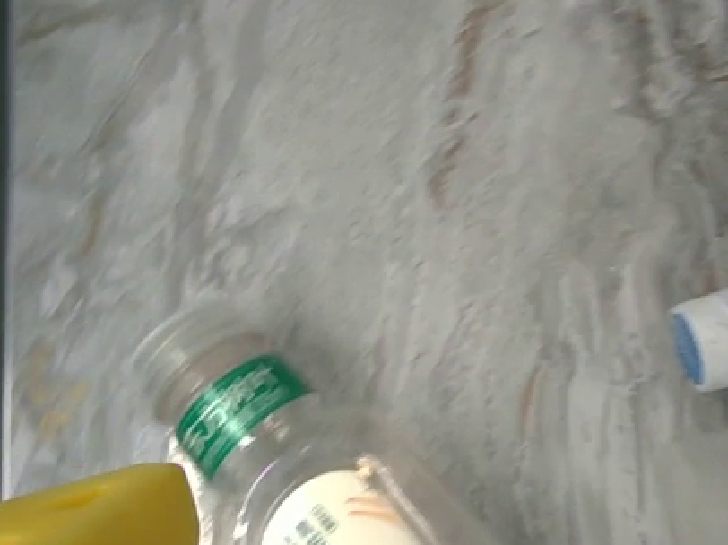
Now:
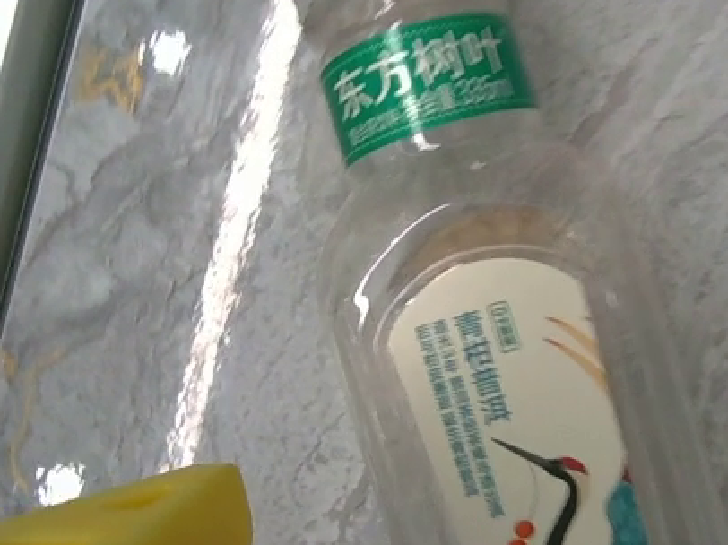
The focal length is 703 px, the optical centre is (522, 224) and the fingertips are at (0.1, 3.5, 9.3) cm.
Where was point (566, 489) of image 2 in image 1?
out of view
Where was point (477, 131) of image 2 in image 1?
[275, 421]
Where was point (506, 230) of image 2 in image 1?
[307, 464]
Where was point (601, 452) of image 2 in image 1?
out of view
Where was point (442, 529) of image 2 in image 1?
out of view
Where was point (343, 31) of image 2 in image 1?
[178, 406]
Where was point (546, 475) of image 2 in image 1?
out of view
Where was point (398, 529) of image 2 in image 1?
out of view
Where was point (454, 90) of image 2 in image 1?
[252, 406]
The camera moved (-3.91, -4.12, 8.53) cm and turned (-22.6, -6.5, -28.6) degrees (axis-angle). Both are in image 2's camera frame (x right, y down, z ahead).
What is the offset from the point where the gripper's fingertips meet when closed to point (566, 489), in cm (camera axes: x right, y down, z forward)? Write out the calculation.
Match in image 1: out of view, so can't triangulate
Depth ≈ 10.9 cm
Right of the camera = (x - centre x) · depth / focal length = (566 - 522) · 10.9 / 703 = 0.7 cm
Down from the camera = (y - centre y) · depth / focal length = (489 - 224) · 10.9 / 703 = 4.1 cm
Offset = (right, down, depth) - fingertips = (0.7, 4.1, 10.9) - (0.1, 3.5, 9.3) = (0.6, 0.6, 1.6) cm
Is that point where the fingertips would close? maybe
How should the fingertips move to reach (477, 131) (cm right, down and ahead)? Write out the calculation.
Match in image 1: (275, 421)
Lens distortion: small
Corrected for the turn = (275, 421) rotated by (22.6, 6.5, 28.6) degrees = (365, 30)
Parallax in x = 365 - 477 = -112 px
Pixels from centre = 365 - 522 = -157 px
Depth = (focal length · move right - pixels from centre · move ahead) / parallax = (703 · (-3.91) - (-157) · 8.53) / (-112) = (-2748.73 - (-1339.21)) / (-112) = -1409.52 / (-112) = 12.6 cm
Right of the camera = (x - centre x) · depth / focal length = (477 - 522) · 12.6 / 703 = -0.8 cm
Down from the camera = (y - centre y) · depth / focal length = (131 - 224) · 12.6 / 703 = -1.7 cm
Offset = (right, down, depth) - fingertips = (-0.8, -1.7, 12.6) - (0.1, 3.5, 9.3) = (-0.9, -5.2, 3.3) cm
Is that point where the fingertips would close? no
